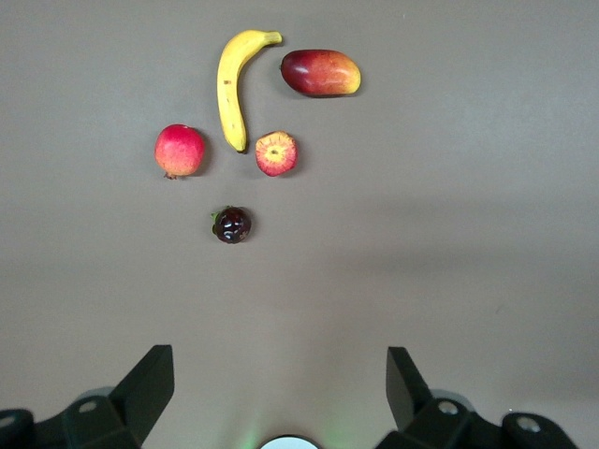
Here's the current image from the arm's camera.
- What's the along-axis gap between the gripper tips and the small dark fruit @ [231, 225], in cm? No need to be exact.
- Approximately 43 centimetres.
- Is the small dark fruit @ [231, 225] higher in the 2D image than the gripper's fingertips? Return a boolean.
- True.
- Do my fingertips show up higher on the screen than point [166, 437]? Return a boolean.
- True.
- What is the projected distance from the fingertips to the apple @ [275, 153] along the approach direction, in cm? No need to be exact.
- Approximately 40 centimetres.
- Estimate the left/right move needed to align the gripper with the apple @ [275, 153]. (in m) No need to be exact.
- Left 0.03 metres.
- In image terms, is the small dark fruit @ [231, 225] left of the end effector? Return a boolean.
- True
